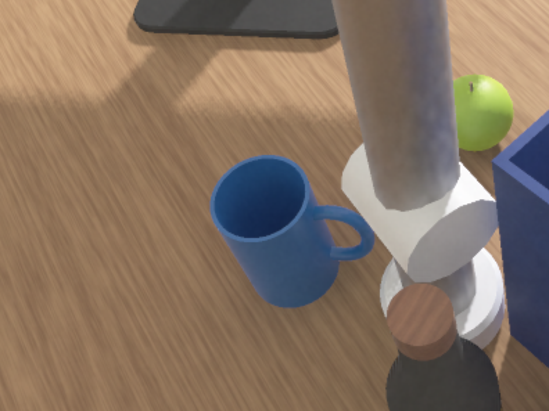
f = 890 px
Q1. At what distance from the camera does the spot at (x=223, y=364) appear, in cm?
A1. Roughly 66.6 centimeters

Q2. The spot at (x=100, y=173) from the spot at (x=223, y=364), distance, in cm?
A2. Roughly 22.3 centimeters

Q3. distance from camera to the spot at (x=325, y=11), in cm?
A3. Roughly 81.5 centimeters

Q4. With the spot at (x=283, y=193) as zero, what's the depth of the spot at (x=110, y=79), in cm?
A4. Roughly 18.8 centimeters

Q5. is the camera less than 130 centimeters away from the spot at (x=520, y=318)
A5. Yes

